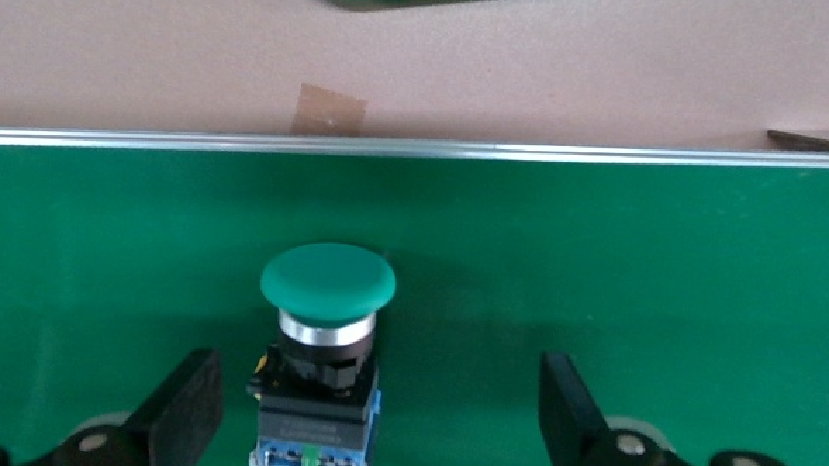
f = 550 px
Exercise: find the lateral displacement from the fingertips to the green button seen at (327, 287). [m] Leave out the unit. Use signs: + is left.
0.016
